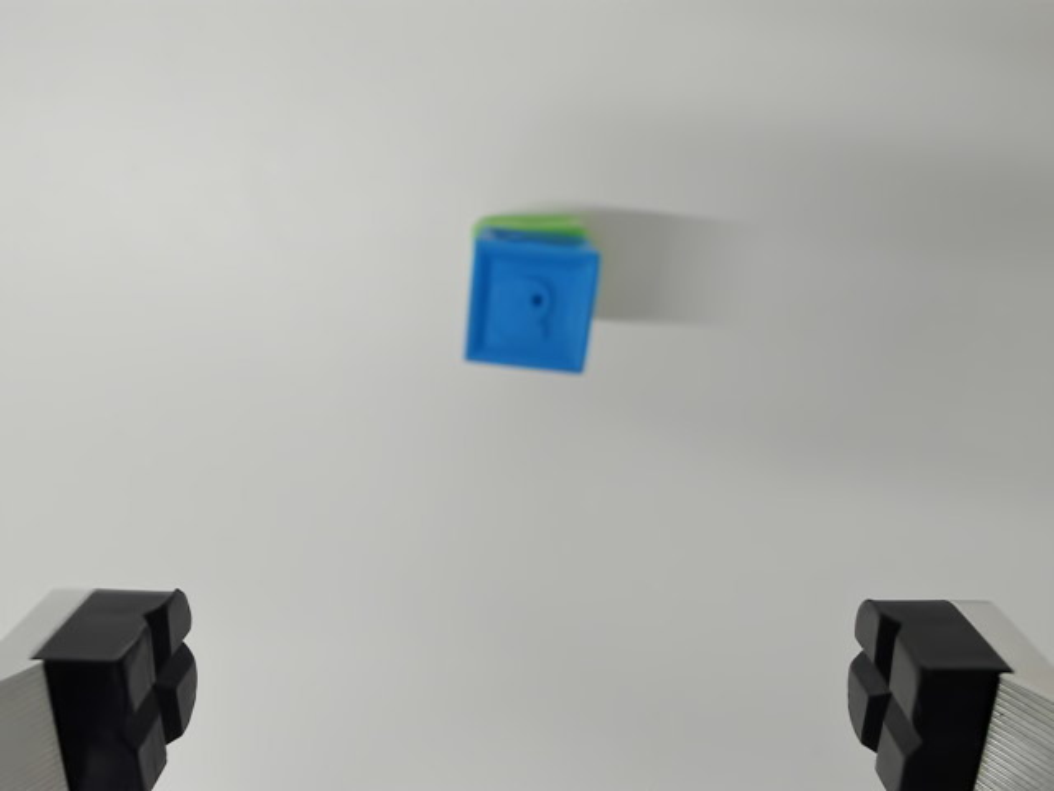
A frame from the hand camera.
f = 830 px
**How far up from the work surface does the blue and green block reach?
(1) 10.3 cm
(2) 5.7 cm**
(1)

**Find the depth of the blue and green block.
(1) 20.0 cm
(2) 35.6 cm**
(2)

